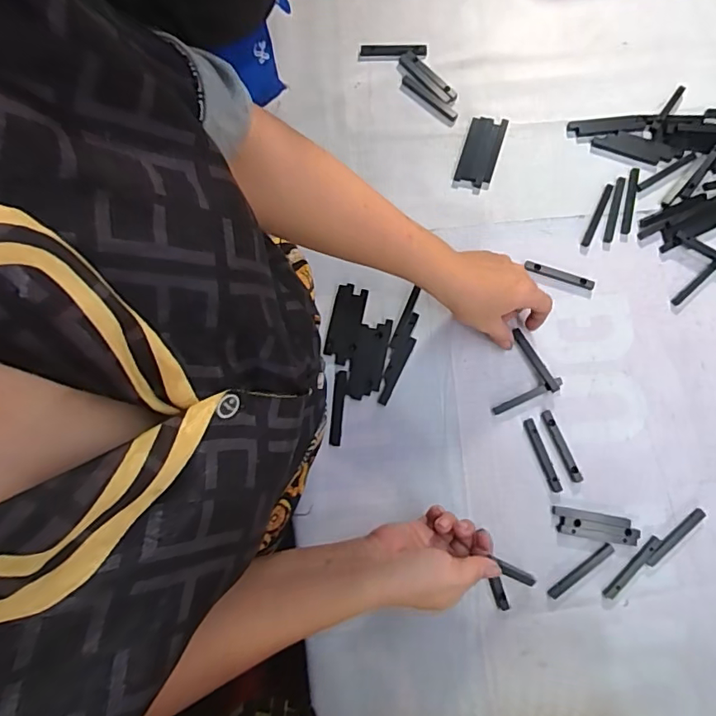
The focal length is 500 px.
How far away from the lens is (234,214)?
26.5 cm

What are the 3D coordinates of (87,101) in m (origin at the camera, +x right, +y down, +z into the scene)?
(-0.108, -0.105, 0.214)

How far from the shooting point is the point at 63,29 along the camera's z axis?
7.53 inches

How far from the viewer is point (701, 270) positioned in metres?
0.50

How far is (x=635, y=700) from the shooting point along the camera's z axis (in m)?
0.46

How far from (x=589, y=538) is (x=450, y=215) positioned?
364 mm

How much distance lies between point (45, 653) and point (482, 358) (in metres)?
0.41

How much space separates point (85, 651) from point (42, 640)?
0.058ft

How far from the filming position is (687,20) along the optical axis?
0.54m

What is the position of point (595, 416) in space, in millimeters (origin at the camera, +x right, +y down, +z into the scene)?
(250, 60, 500)

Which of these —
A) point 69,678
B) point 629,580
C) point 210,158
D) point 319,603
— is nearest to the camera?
point 69,678

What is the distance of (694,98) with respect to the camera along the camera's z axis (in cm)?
52.7

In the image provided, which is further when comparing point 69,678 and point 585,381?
point 585,381

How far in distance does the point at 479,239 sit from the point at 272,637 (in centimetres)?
41.4

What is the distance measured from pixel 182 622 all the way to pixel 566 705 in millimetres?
415

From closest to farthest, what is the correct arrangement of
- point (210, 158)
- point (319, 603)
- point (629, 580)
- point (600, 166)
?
point (210, 158), point (319, 603), point (629, 580), point (600, 166)

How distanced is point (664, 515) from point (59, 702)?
1.634 feet

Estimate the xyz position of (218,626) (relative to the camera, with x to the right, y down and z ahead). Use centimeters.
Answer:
(-9.2, 18.4, 36.6)

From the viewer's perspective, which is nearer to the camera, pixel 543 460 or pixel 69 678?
pixel 69 678

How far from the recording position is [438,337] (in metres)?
0.52

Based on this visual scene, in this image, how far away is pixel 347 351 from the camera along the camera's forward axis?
0.54m

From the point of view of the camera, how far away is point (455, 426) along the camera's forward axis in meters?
0.51

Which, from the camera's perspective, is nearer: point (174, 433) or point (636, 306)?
point (174, 433)
